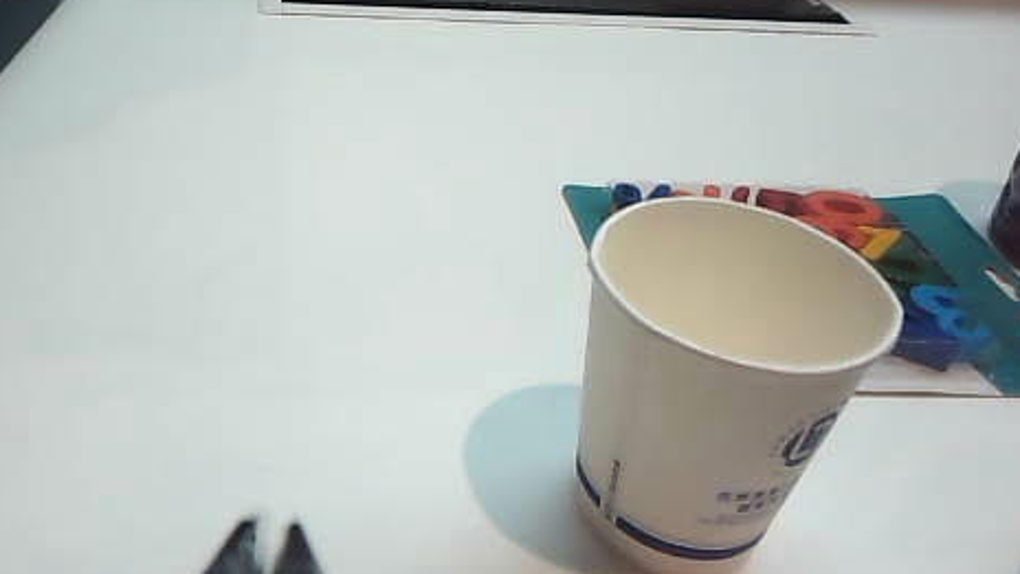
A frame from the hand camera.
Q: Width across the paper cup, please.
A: 0.070 m
